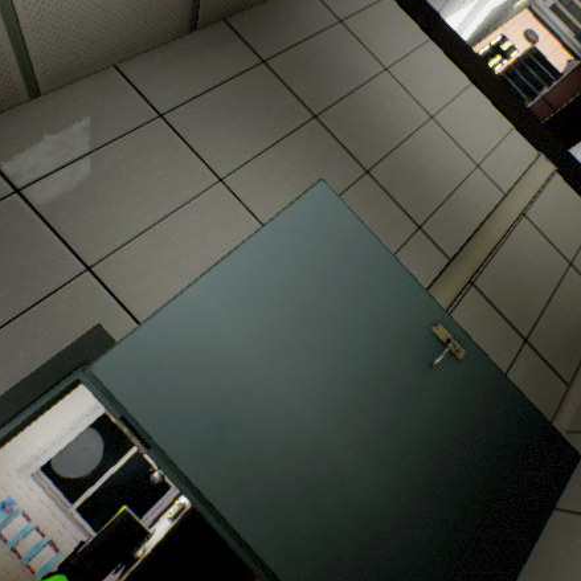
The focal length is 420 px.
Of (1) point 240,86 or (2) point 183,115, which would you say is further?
(1) point 240,86

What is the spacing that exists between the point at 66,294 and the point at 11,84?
39.6 inches

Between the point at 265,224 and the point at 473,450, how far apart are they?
1531mm

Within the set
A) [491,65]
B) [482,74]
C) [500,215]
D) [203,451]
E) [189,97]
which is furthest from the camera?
[491,65]

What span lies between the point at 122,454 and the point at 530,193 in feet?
20.4

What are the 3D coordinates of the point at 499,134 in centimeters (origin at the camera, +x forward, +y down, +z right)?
(317, -122, 163)

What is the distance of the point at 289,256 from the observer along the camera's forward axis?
2102mm

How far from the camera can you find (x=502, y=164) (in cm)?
308

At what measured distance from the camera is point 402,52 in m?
3.10

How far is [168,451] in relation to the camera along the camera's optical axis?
178cm

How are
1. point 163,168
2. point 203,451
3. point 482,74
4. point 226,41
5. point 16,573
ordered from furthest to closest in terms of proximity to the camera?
point 16,573, point 482,74, point 226,41, point 163,168, point 203,451

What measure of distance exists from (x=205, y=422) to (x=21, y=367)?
2.56 feet

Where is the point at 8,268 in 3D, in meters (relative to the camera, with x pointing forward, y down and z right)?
(1.88, -0.10, -1.22)

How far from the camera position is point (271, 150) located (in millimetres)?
2473

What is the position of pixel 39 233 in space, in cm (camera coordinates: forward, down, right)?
(195, -26, -114)

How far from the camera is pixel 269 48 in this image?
2.70m

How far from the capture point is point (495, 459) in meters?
2.13

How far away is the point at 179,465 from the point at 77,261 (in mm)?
1009

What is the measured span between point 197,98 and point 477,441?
239 centimetres

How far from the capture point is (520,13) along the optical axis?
514 inches

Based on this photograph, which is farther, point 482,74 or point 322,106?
point 482,74

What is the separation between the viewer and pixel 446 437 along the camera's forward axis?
2090 millimetres
